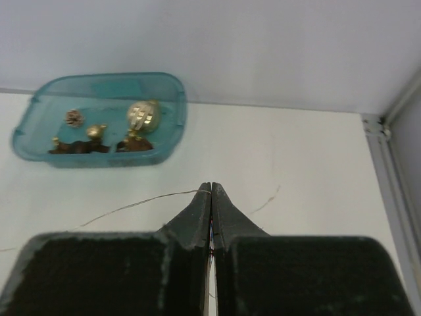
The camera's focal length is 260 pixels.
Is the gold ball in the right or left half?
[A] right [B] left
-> B
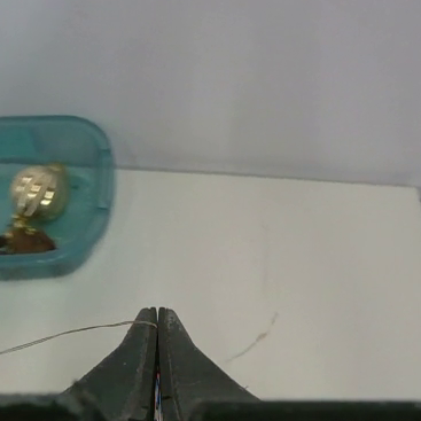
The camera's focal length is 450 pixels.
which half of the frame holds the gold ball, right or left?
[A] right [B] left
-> B
